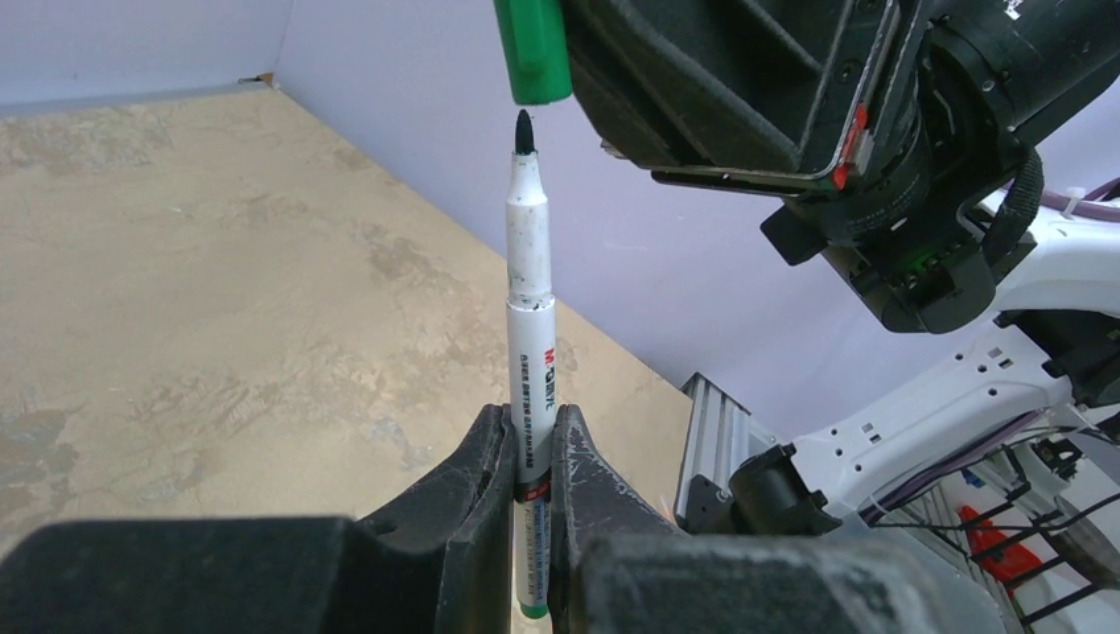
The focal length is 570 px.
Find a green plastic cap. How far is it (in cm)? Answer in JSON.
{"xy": [534, 46], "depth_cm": 9.2}
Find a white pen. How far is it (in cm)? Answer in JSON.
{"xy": [530, 303], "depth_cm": 11.1}
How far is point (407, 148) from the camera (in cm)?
77.5
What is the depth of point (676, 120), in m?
0.125
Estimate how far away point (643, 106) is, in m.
0.124
